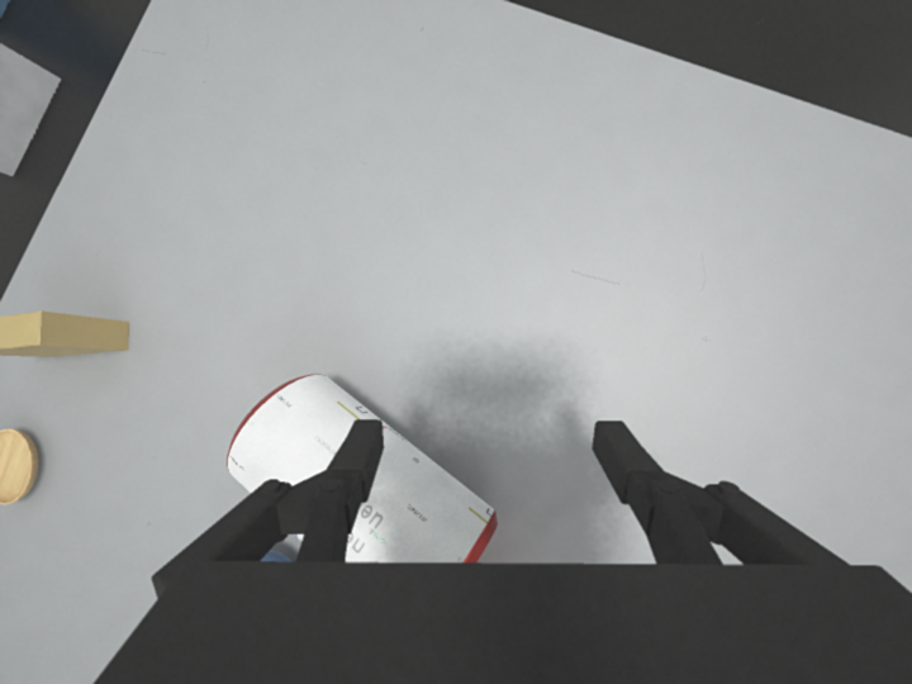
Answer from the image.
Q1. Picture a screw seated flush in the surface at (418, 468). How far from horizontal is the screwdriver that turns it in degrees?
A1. 15 degrees

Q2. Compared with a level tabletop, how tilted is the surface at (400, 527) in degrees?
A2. 28 degrees

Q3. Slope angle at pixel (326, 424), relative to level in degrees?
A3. 49 degrees

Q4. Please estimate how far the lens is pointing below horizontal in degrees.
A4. 74 degrees

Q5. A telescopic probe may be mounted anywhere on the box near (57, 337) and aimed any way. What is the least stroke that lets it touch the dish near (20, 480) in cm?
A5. 5.8 centimetres

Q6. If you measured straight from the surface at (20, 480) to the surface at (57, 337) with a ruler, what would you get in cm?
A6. 14.7 centimetres

